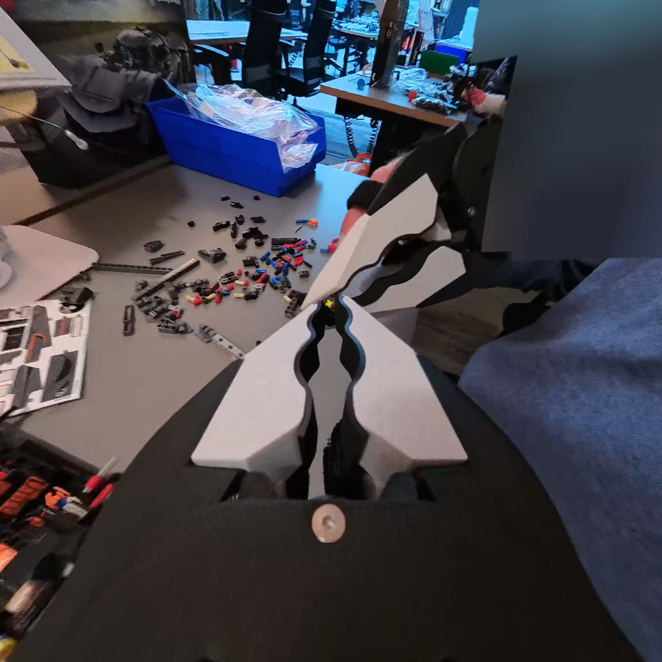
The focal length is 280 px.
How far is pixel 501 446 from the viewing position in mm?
66

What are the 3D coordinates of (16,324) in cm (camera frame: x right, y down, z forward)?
(-34.1, -0.7, 30.1)

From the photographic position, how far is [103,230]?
0.428 metres

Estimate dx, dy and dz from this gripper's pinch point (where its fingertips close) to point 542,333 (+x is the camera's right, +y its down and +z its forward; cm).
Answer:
(21.0, 1.8, 12.4)

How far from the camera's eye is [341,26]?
4607 mm

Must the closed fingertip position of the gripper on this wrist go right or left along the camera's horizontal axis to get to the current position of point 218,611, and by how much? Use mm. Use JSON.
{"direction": "left", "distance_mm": 16}

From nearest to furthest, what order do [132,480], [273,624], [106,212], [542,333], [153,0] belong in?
[273,624] < [132,480] < [542,333] < [106,212] < [153,0]

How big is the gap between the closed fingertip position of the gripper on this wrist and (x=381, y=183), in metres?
0.092

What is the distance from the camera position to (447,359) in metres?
1.322

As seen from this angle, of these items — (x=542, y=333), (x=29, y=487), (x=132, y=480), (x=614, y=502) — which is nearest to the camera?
(x=132, y=480)

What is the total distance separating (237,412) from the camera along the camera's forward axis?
7.5 centimetres

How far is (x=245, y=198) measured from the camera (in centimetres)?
54.4

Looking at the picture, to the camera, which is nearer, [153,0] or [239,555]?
[239,555]

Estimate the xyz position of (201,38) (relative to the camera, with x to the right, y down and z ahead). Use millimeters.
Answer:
(-900, -2026, 1925)

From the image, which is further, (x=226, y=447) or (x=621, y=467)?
(x=621, y=467)

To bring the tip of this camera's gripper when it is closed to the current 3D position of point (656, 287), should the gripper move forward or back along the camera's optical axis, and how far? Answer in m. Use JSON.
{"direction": "forward", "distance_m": 0.055}

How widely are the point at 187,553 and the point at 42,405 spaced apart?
31.3 centimetres

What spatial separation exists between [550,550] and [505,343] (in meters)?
0.300

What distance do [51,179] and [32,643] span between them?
0.692 meters

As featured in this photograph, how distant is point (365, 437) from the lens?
0.225ft

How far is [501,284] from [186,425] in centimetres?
39.6

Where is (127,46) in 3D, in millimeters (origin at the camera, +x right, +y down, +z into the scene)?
(-356, -497, 485)

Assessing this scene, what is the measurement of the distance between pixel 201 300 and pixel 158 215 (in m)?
0.234

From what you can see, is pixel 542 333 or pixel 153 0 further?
pixel 153 0

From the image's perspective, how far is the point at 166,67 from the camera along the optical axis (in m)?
0.562

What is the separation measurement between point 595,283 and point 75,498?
1.505 feet

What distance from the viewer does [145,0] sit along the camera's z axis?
49.0cm
